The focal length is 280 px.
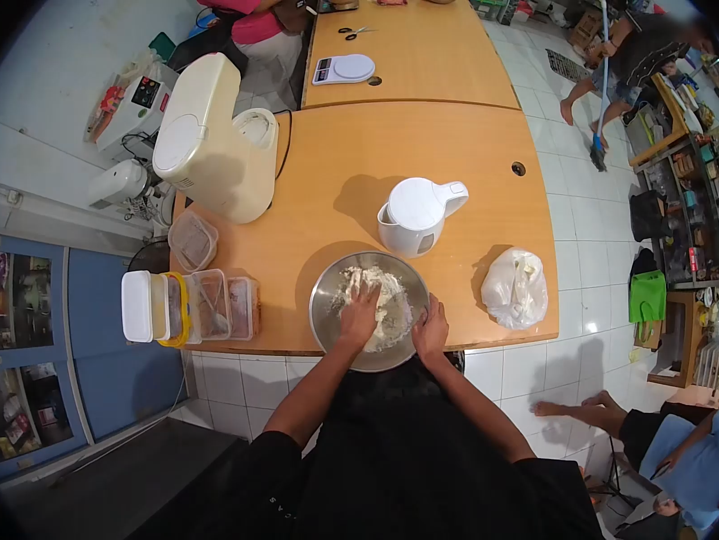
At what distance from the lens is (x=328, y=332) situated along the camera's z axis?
25.07 inches

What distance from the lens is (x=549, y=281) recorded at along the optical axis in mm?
638

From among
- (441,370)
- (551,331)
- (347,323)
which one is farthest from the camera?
(551,331)

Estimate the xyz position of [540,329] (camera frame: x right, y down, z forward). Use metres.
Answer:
(0.505, 0.163, 0.641)

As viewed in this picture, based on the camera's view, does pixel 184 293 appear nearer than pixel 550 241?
Yes

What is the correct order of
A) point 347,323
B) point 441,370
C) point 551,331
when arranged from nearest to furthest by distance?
point 441,370 < point 347,323 < point 551,331

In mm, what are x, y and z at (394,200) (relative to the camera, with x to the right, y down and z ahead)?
(65, -128, 499)

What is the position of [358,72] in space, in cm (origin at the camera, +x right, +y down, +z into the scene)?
(-0.8, -63.7, 72.6)

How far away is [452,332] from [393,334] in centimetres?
15.6

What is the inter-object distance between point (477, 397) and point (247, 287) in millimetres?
560

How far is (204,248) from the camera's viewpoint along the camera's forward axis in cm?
69.3

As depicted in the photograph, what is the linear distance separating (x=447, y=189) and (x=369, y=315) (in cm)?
31.1

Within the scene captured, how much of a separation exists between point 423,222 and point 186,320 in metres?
0.597

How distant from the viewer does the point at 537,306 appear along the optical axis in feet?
1.995

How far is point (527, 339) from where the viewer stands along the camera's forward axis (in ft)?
2.103

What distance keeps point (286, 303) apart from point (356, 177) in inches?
15.13

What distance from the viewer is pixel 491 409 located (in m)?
0.378

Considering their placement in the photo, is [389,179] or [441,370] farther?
[389,179]

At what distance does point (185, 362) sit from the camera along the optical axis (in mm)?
1377

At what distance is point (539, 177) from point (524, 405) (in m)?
1.232

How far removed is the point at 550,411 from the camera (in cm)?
117.0

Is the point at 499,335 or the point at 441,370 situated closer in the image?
the point at 441,370

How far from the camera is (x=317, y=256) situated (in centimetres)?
71.1
